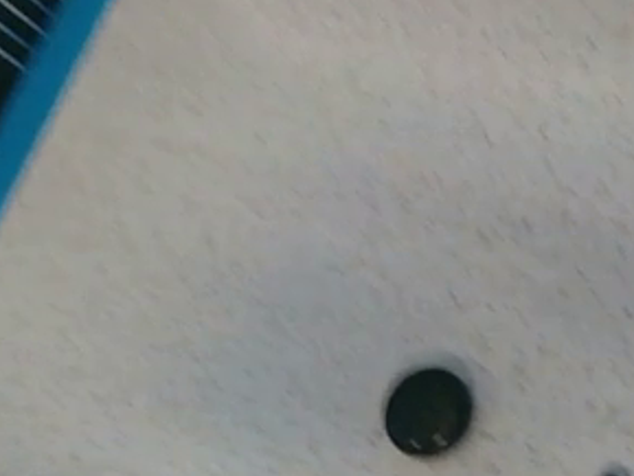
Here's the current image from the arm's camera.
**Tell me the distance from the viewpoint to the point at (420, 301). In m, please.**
Approximately 0.486 m.

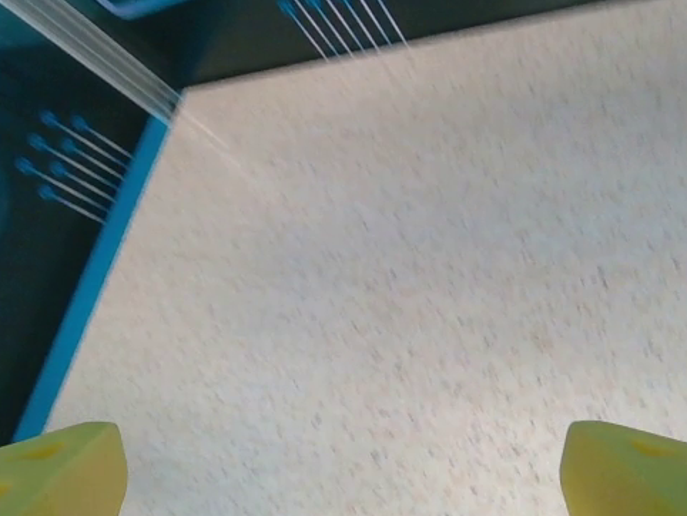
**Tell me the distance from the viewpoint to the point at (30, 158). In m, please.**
Approximately 0.725 m.

